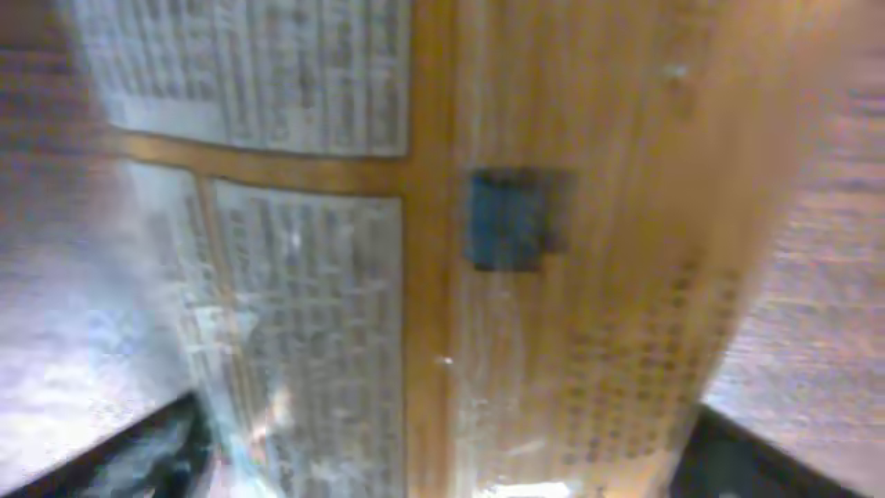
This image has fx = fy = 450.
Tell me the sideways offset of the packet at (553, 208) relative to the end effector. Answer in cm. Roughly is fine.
right 1 cm

